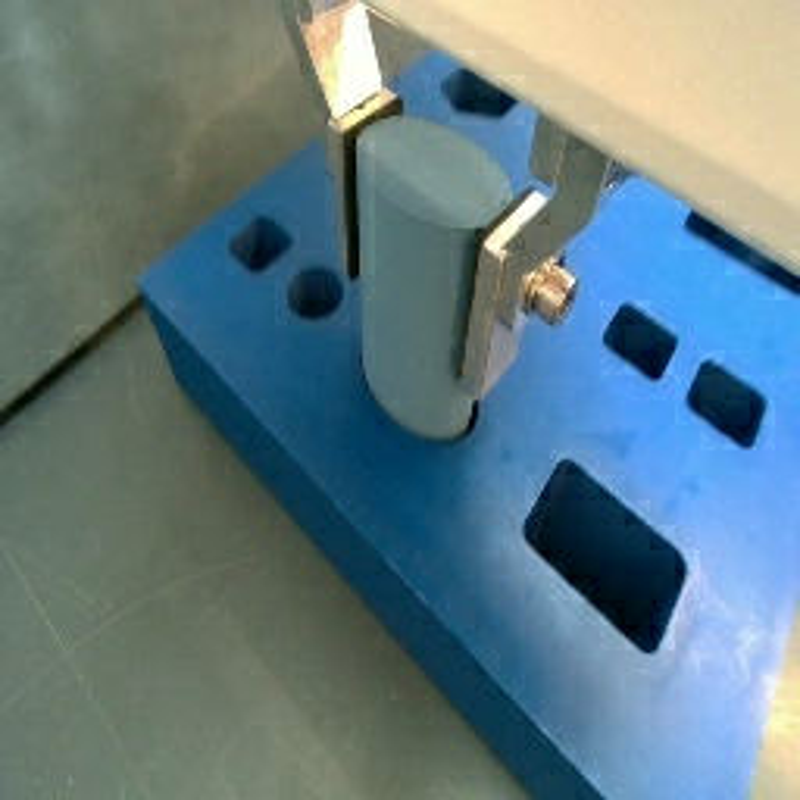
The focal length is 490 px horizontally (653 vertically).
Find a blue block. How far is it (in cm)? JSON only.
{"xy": [670, 479], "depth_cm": 15.9}
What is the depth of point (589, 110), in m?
0.071
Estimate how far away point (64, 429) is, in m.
0.225
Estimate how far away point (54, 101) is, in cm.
23.2
